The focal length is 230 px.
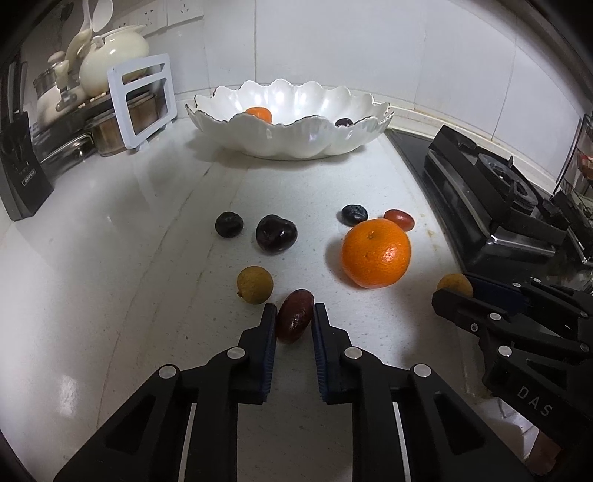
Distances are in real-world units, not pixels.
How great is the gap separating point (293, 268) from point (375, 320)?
0.066 metres

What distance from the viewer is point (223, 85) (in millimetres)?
375

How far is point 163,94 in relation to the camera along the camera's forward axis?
0.335 meters

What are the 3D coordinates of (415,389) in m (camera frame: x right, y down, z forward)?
(0.038, 0.044, 0.055)

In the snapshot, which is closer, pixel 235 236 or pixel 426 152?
pixel 235 236

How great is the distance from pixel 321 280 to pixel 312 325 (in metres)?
0.045

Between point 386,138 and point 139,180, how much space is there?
0.391 m

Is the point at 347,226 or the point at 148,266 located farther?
the point at 347,226

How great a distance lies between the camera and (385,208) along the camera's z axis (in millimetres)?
207

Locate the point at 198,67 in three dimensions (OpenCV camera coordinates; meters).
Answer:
(-0.204, -0.392, 0.336)

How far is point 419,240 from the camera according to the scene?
0.181 meters

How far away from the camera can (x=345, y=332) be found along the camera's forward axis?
93 mm

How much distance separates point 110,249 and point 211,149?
0.196 m

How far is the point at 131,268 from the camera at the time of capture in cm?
15.2

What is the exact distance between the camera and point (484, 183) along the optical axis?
7.06 inches

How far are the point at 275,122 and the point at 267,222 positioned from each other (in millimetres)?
270

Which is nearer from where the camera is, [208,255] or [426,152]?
[208,255]

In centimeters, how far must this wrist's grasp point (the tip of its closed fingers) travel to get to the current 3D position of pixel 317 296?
2.2

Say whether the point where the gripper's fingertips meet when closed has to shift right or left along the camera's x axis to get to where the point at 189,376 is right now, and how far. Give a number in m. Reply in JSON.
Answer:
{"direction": "left", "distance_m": 0.036}

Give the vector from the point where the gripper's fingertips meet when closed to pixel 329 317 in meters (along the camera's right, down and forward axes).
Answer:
(0.022, 0.006, 0.004)

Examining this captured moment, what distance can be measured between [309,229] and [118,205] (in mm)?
222

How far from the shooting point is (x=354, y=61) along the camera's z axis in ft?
1.050

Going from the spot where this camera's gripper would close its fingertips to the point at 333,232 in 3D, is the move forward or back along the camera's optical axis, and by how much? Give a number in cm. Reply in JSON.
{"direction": "forward", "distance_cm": 5.2}

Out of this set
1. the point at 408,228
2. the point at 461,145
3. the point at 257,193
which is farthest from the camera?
the point at 461,145

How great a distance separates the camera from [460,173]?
0.714 feet

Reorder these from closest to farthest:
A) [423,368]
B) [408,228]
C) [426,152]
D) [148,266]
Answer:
1. [423,368]
2. [148,266]
3. [408,228]
4. [426,152]

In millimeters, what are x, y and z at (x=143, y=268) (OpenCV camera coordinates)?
(-119, 14, 152)
